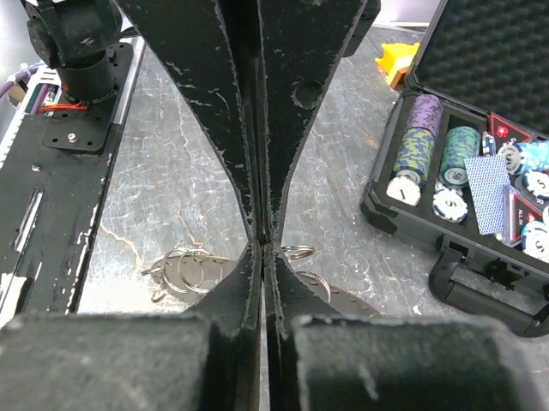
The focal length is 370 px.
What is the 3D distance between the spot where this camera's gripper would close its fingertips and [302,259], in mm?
271

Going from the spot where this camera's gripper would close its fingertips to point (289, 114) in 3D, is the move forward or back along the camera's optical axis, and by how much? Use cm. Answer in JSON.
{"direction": "back", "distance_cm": 4.8}

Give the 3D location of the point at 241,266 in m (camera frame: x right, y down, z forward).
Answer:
(-0.010, 0.019, 0.113)

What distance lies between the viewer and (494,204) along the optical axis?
1.365ft

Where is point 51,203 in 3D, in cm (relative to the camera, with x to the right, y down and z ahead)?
(-24.5, -0.2, 40.0)

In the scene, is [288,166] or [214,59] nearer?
[214,59]

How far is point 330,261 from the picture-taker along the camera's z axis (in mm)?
418

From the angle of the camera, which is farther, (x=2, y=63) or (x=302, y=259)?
(x=2, y=63)

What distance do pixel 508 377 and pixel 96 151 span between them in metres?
0.47

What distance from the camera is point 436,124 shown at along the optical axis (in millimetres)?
458

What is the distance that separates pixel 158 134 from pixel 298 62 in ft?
1.37

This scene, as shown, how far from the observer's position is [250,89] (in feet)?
0.33

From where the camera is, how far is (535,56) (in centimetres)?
50.2

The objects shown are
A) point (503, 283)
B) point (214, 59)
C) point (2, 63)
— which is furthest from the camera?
point (2, 63)

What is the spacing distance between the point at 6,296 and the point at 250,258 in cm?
34.2

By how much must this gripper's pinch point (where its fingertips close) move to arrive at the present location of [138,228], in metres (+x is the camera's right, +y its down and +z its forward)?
(-0.145, 0.008, 0.254)

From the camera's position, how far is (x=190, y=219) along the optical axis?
41.8 centimetres

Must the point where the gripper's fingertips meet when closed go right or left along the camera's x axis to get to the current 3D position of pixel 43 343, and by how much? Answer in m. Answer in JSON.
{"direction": "left", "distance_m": 0.016}

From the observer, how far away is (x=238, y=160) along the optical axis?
116mm

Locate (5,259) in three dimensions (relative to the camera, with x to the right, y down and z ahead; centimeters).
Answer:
(-26.8, 5.4, 36.2)

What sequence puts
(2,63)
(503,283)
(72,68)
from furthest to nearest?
1. (2,63)
2. (72,68)
3. (503,283)

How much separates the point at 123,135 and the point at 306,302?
0.44 metres

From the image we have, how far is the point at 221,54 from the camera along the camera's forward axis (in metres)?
0.09

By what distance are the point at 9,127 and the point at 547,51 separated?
69.8 cm

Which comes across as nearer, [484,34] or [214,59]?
[214,59]

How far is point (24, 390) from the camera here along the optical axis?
29mm

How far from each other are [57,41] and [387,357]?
43.8cm
